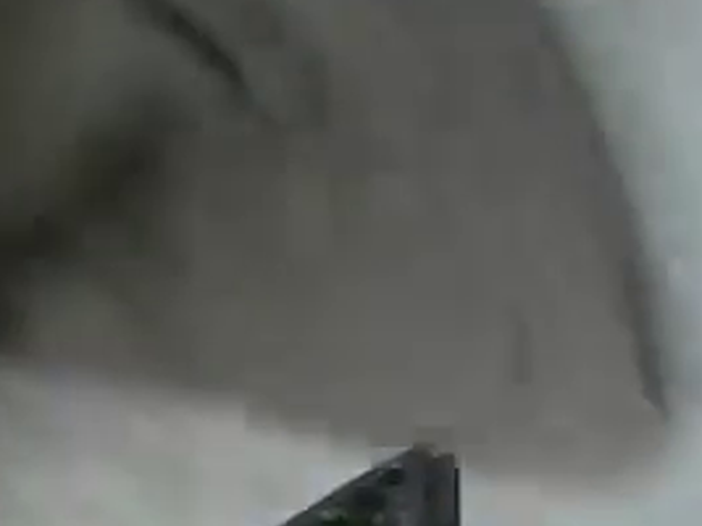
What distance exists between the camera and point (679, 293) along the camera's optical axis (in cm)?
18.9

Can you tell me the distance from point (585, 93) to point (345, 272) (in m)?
0.049

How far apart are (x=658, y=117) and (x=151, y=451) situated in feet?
0.346

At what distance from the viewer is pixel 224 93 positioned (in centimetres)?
19.0

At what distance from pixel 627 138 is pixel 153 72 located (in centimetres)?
7.3

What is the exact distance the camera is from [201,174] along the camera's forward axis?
7.71 inches

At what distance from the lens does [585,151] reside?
0.183 metres

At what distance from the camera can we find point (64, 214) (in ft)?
0.662

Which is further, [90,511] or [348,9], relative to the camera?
[90,511]

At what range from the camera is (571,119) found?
0.182 metres

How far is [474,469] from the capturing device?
0.679 ft

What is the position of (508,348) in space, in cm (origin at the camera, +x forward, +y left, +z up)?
(19.8, -2.6, -1.4)

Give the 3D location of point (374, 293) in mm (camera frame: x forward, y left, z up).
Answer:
(198, -4, -5)

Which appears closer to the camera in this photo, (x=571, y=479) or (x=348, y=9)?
(x=348, y=9)

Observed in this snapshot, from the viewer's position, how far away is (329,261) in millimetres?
197

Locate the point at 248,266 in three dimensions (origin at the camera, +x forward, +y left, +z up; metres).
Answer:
(0.200, 0.017, -0.001)

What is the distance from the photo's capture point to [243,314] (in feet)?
0.667

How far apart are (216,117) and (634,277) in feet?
0.232

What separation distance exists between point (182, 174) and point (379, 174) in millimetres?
31

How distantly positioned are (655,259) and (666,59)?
3.2 cm
